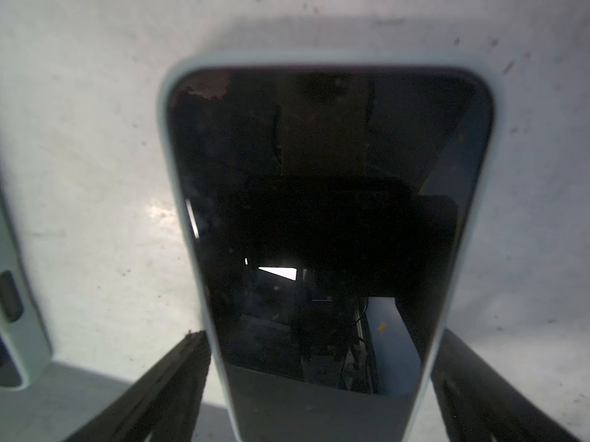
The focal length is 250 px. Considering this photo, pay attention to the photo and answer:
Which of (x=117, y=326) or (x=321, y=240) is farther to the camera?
(x=117, y=326)

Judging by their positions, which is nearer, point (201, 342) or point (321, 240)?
point (321, 240)

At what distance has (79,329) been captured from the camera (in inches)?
4.00

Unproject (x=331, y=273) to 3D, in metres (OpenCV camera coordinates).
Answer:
(0.011, 0.014, 0.070)

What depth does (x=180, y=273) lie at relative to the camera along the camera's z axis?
0.085 meters

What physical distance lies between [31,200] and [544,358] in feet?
0.574

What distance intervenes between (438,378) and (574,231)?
6.0cm

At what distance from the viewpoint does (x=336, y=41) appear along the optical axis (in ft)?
0.166

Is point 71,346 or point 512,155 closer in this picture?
point 512,155

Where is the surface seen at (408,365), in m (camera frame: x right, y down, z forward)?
(0.037, 0.044, 0.080)

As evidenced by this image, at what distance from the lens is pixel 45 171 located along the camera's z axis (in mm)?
71

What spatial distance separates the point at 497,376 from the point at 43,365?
0.165 m

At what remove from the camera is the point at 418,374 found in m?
0.081

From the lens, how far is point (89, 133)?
0.065 m

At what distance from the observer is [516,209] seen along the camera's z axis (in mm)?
62

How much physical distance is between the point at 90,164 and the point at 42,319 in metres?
0.070

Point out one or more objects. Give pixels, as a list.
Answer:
- phone (321, 153)

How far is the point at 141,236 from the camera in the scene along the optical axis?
0.079 m
